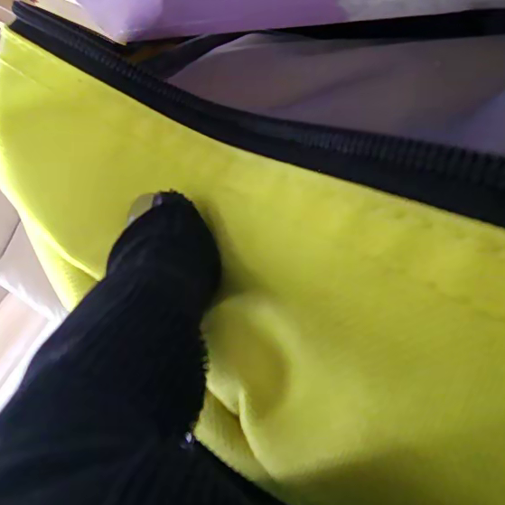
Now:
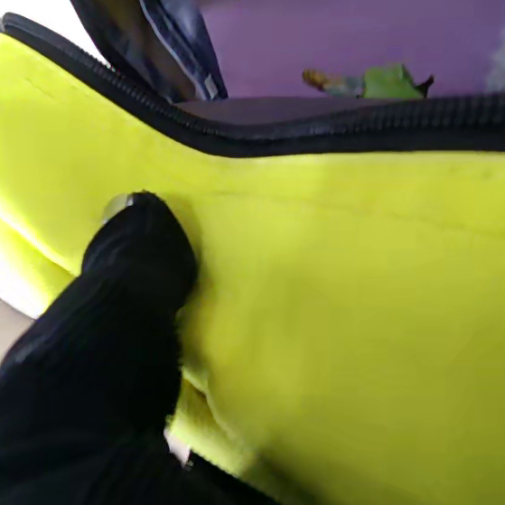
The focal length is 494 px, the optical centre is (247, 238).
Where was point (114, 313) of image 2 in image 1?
on the gripper
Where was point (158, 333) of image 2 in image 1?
on the gripper
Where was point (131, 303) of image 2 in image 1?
on the gripper
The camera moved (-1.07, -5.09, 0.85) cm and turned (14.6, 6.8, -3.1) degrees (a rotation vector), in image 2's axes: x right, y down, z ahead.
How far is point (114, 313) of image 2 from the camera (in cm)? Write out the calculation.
Match in image 1: it moves with the camera, so can't triangulate
Estimated depth ≈ 7.6 cm
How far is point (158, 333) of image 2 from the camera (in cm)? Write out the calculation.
Match in image 1: it moves with the camera, so can't triangulate
Estimated depth ≈ 7.9 cm
